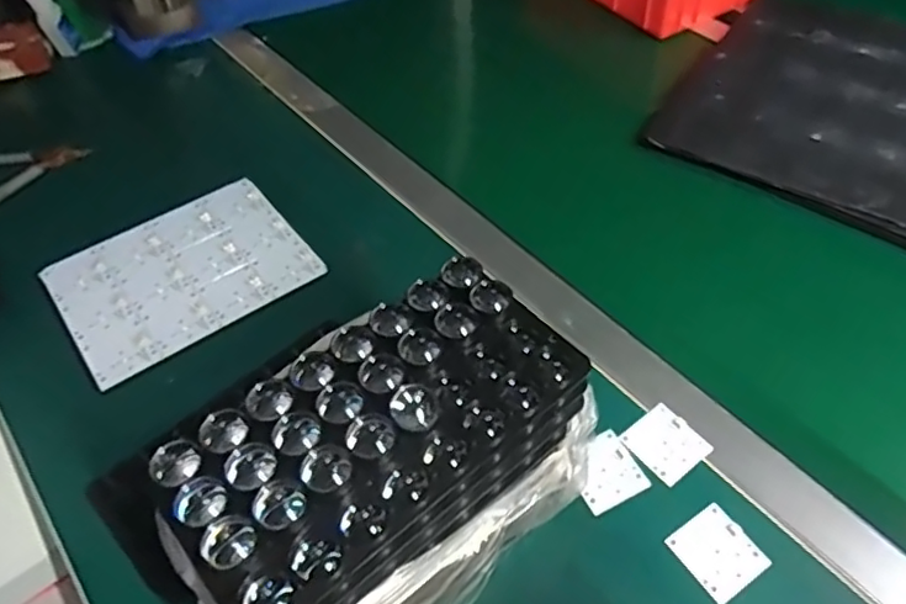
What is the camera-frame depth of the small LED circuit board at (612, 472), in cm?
45.9
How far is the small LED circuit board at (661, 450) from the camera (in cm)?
47.3
